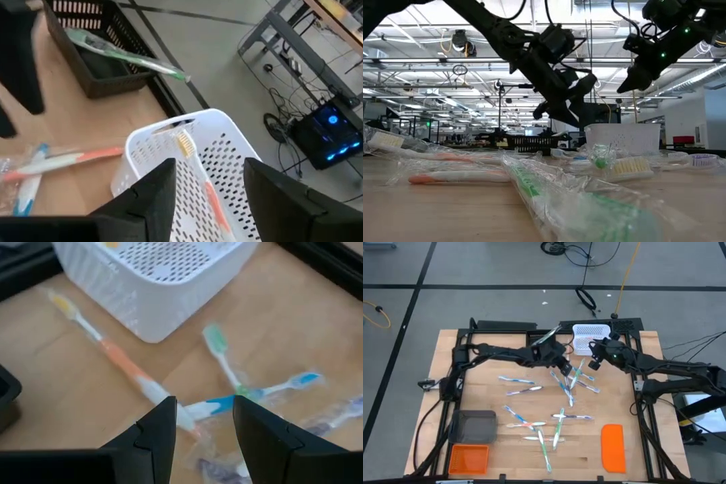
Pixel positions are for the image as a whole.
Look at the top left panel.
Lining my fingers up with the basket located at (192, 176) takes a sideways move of 0.4 centimeters left.
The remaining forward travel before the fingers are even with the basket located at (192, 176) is 14.8 centimeters.
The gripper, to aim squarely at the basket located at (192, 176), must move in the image down.
